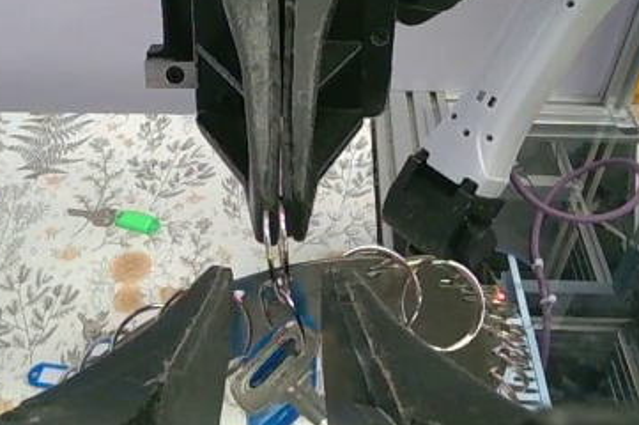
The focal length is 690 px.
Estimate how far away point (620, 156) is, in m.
0.813
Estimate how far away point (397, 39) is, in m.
0.836
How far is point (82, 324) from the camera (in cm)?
62.7
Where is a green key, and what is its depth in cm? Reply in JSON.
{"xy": [138, 220], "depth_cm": 72.0}
